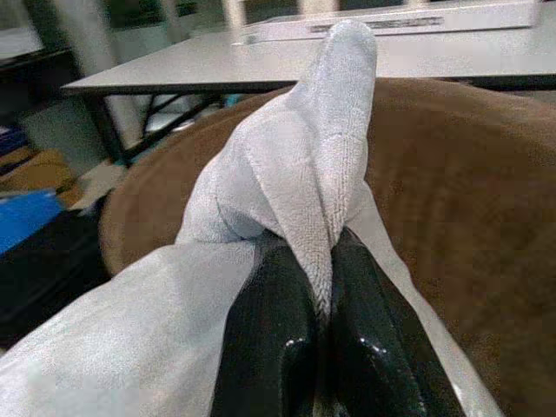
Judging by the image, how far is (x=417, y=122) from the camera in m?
0.474

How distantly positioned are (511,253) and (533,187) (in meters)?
0.073

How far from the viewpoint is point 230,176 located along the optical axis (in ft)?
0.341

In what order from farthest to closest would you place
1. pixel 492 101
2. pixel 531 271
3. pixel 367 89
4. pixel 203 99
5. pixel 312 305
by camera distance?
pixel 203 99, pixel 492 101, pixel 531 271, pixel 367 89, pixel 312 305

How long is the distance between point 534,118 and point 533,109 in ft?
0.067

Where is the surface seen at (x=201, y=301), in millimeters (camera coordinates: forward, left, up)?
(108, 23, -29)

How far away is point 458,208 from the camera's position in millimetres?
422

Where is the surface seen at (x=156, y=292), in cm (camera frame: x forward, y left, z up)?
(11.3, 3.8, -2.8)

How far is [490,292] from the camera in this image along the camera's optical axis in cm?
38.3

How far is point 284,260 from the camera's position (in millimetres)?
68

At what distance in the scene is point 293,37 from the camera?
101.2cm

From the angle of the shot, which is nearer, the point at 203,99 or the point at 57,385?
the point at 57,385

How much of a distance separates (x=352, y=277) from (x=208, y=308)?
56 millimetres

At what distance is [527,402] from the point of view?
12.57 inches

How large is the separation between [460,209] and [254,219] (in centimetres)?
39.8

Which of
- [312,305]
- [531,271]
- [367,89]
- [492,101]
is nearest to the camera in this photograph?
[312,305]

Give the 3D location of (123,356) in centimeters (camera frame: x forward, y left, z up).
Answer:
(9.8, 4.2, -4.2)

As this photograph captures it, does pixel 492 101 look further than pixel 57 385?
Yes

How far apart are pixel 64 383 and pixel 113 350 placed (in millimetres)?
14

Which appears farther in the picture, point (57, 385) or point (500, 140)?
point (500, 140)

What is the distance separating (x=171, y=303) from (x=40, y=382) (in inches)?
1.53

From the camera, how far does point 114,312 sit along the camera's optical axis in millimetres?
110

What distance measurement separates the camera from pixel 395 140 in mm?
486
